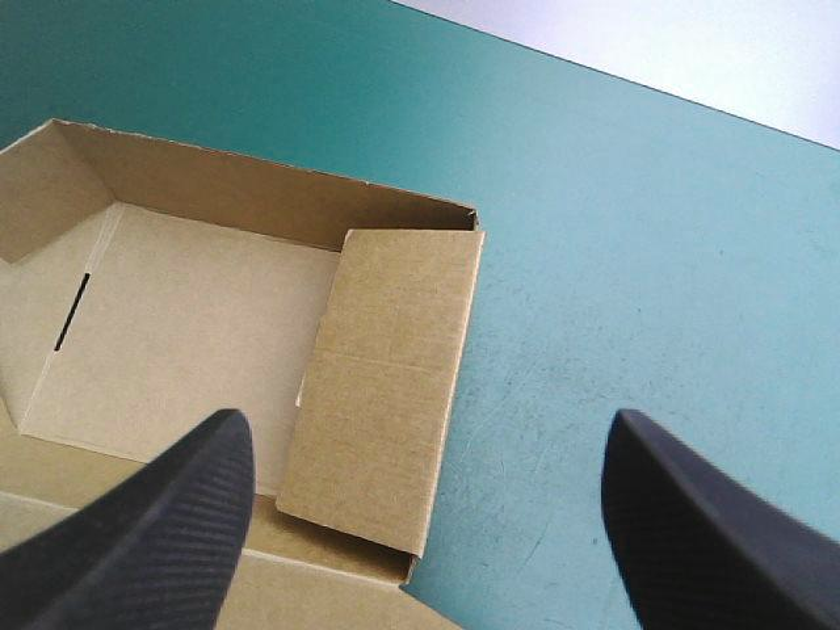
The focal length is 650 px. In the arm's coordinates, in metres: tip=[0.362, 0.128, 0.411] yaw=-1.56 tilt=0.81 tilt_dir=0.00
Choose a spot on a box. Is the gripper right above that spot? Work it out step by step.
Box: pixel (181, 281)
Spot straight below the gripper: (408, 554)
Error right in the picture ≈ -0.172 m
Error up in the picture ≈ 0.181 m
Picture right, in the arm's axes = (cos(yaw), sin(yaw)) = (cos(-1.56), sin(-1.56)) = (0.011, -1.000)
Picture up, in the arm's axes = (-sin(yaw), cos(yaw)) = (1.000, 0.011)
Move = error right × picture right + error up × picture up = -0.172 × (0.011, -1.000) + 0.181 × (1.000, 0.011) = (0.179, 0.174) m
New position = tip + move = (0.362, 0.128) + (0.179, 0.174) = (0.541, 0.302) m
Length of the move = √(0.179² + 0.174²) = 0.250 m
Lined up (within 0.02 m)? 0.250 ≥ 0.02, so no
